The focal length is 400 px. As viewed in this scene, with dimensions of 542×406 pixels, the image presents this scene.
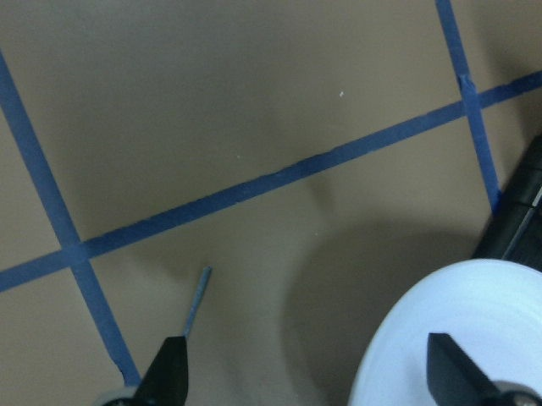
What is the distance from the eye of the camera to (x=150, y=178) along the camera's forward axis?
0.21m

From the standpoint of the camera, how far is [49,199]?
0.20m

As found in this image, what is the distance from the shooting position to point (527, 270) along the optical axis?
0.721 feet

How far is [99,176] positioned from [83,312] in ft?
0.24

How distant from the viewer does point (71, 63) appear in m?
0.19

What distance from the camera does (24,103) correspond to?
192mm

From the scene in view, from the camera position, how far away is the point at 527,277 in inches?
8.70

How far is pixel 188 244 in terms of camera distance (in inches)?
8.47

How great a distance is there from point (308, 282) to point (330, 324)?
30 mm

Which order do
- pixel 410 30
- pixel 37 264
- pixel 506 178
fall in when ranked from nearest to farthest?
pixel 37 264, pixel 410 30, pixel 506 178

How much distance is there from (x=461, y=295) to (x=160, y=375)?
0.17 metres

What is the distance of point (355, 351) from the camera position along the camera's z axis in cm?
24.2

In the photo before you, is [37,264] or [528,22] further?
[528,22]

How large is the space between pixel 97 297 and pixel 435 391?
168 mm

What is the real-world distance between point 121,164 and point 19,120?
0.05m

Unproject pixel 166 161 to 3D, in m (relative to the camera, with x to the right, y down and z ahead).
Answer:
(-0.059, -0.022, 0.208)

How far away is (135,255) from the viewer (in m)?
0.21

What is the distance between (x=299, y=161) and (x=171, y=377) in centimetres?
13.6

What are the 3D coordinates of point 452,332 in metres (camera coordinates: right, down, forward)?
(0.096, 0.072, 0.218)

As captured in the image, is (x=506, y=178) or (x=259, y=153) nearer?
(x=259, y=153)

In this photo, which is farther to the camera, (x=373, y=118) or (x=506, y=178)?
(x=506, y=178)

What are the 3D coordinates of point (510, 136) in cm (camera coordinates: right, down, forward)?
(14.5, -4.1, 24.7)

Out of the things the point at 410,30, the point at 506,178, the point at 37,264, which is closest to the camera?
the point at 37,264
